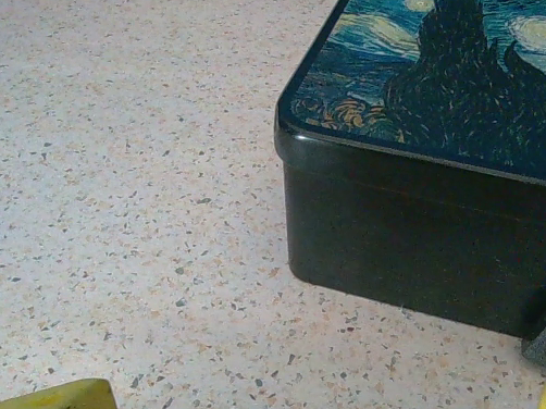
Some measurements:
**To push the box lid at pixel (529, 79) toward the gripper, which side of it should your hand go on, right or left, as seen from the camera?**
Right

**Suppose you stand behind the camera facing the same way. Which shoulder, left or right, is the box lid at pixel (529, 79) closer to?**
Right

